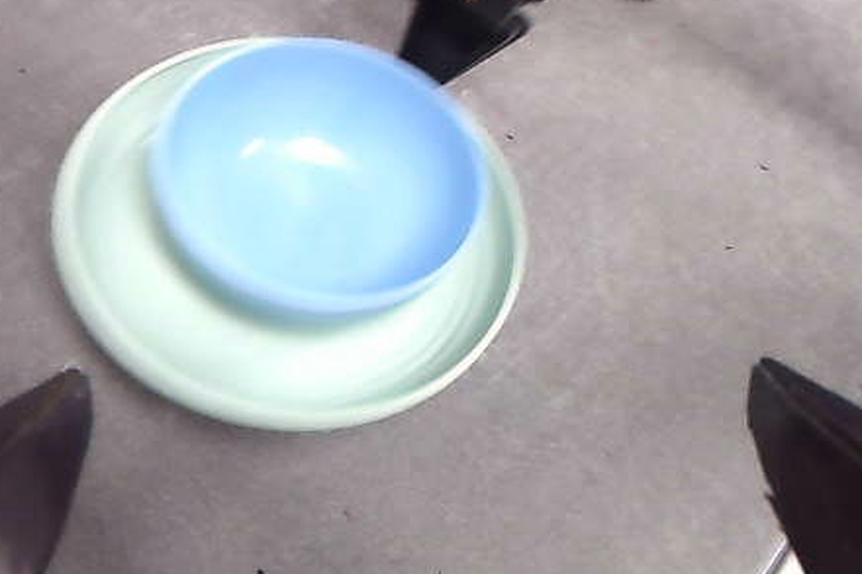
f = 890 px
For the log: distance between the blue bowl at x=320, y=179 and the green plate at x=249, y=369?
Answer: 112 millimetres
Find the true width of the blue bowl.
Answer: 145 millimetres
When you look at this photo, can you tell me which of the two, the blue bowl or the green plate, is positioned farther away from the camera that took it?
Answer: The blue bowl
